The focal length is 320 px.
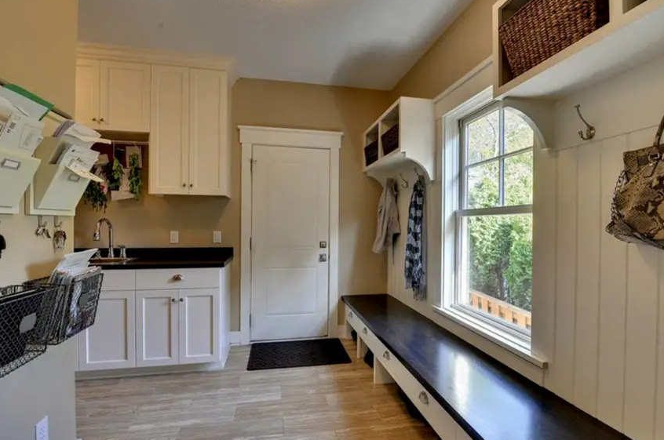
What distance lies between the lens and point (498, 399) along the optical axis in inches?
54.5

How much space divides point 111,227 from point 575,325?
134 inches

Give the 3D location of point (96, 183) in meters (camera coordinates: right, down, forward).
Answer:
(-2.05, -0.31, 2.86)

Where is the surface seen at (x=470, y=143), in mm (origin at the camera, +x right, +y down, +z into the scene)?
(986, -545, 2279)

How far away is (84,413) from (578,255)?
2956 mm

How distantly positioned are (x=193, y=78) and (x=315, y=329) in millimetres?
2658

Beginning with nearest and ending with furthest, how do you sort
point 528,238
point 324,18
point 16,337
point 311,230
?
1. point 16,337
2. point 528,238
3. point 324,18
4. point 311,230

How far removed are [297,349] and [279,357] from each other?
233 millimetres

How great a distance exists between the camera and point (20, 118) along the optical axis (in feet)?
3.43

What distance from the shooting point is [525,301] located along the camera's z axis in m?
1.70

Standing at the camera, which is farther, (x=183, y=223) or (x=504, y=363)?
(x=183, y=223)

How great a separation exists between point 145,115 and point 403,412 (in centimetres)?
304

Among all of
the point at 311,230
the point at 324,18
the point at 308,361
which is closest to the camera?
the point at 324,18

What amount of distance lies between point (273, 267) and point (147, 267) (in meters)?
1.15

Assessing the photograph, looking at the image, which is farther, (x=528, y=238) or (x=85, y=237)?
(x=85, y=237)

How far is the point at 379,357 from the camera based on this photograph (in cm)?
228

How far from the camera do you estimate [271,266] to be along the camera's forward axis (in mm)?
3310

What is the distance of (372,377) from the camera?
100 inches

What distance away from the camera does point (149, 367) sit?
8.53ft

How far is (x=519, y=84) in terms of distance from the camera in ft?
4.09

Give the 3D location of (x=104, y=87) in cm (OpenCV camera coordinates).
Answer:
(-189, -110, 273)

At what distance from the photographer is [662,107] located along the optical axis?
3.33 feet

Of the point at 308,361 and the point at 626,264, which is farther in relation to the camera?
the point at 308,361
